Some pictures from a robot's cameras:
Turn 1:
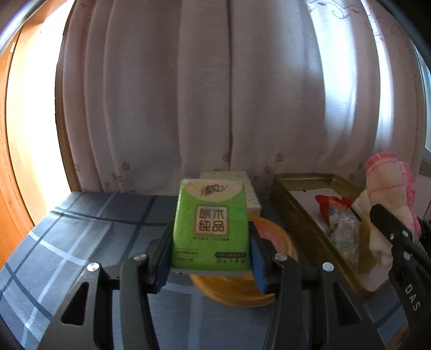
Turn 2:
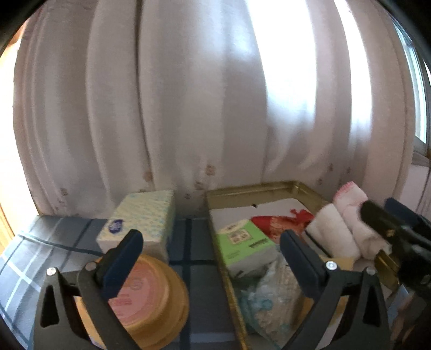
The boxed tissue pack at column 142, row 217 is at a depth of 20.6 cm.
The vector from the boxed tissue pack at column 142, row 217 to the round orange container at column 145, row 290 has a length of 11.2 cm.
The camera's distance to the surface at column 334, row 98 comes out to 19.3 cm.
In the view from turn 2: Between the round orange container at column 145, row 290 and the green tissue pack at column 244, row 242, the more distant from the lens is the green tissue pack.
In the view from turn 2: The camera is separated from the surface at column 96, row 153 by 22.6 cm.
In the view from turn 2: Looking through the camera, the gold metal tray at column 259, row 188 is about 29.8 cm away.
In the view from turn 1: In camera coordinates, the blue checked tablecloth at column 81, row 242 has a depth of 19.5 cm.
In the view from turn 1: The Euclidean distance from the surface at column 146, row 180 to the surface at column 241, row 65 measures 29.0 cm.
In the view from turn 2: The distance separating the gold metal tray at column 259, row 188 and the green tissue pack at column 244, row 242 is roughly 16.2 cm.
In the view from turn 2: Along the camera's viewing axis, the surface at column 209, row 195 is 28.2 cm out.
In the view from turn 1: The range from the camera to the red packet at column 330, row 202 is 22.9 cm.
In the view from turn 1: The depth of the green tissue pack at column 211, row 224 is 10.3 cm.
